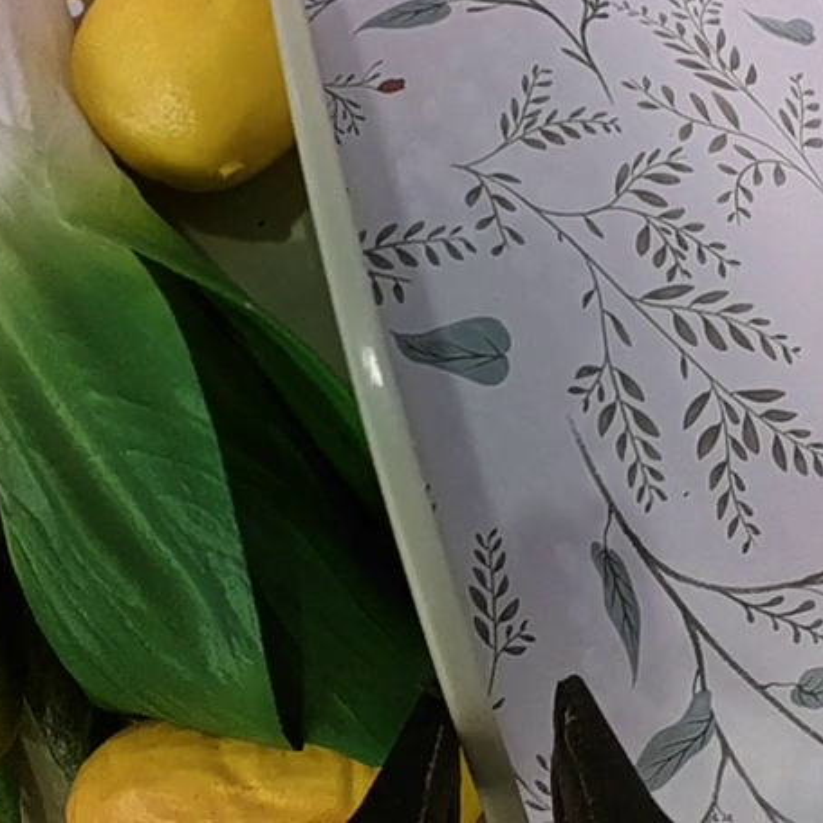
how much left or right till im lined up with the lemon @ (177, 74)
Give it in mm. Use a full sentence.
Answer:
Centering the tool tip on the lemon @ (177, 74) calls for a sideways translation of 75 mm to the left.
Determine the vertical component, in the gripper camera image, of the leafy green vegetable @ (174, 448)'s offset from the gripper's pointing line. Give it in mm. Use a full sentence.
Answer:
Relative to where the jaws point in the wrist view, the leafy green vegetable @ (174, 448) is 41 mm up.
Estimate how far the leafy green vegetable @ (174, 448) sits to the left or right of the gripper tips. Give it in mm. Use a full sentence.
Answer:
The lateral offset of the leafy green vegetable @ (174, 448) from the gripper fingertips is 52 mm to the left.
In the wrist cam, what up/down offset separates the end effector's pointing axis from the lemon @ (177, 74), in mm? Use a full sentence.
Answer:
In the gripper frame, the vertical correction needed to align with the lemon @ (177, 74) is 102 mm up.
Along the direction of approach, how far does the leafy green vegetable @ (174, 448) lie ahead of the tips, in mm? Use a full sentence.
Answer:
For the fingertips to be even with the leafy green vegetable @ (174, 448), the arm must advance 13 mm.
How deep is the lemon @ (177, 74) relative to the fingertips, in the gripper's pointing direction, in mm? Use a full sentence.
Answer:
Ignoring sideways offset, the lemon @ (177, 74) is ahead of the fingertips along the gripper's axis by 74 mm.
